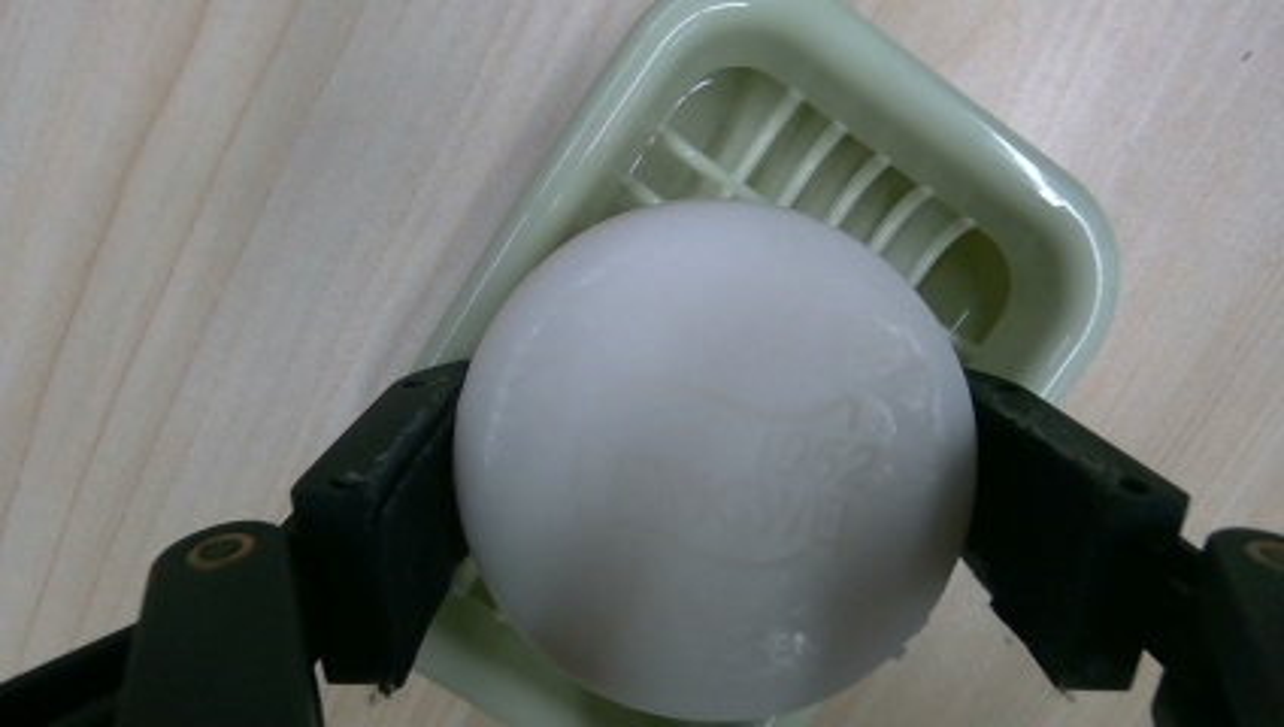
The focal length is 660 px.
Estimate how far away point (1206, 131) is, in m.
0.126
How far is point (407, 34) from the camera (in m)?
0.123
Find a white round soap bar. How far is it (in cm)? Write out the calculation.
Position in the image: (716, 437)
Edge pixels: (455, 460), (973, 460)
Size in pixels = 973 - 455 = 518 px
Physical size ≈ 6.1 cm
Distance from the camera = focal length × physical size / size in pixels = 660 × 6.1 / 518 = 7.8 cm
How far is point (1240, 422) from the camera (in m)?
0.134
